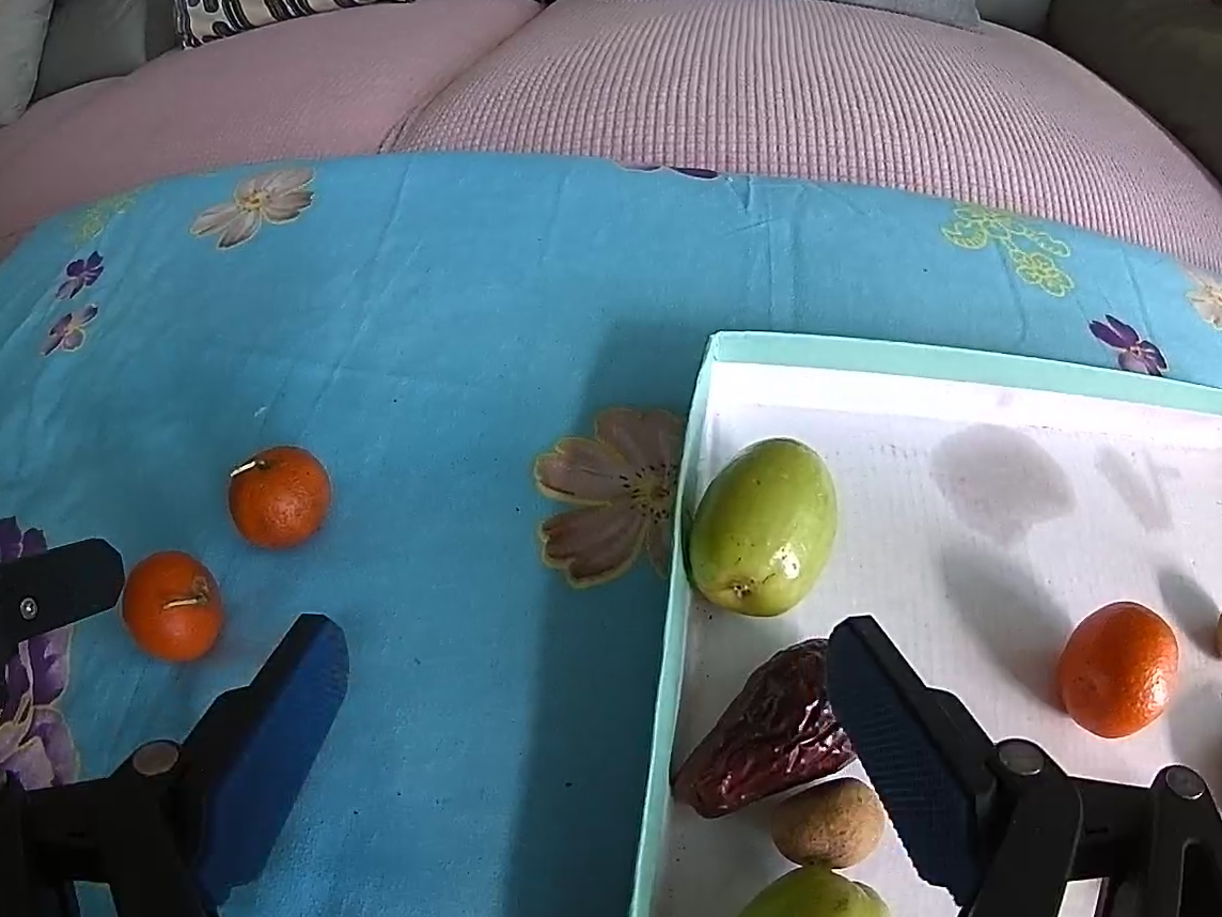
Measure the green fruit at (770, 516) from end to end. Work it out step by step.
Real size ≈ 4.8 cm
Opposite edges: (728, 609), (803, 445)
Apparent size = sqrt((803 - 728)^2 + (609 - 445)^2) = 180 px
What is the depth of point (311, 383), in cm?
25.6
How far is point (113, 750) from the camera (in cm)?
16.0
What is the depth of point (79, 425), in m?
0.254
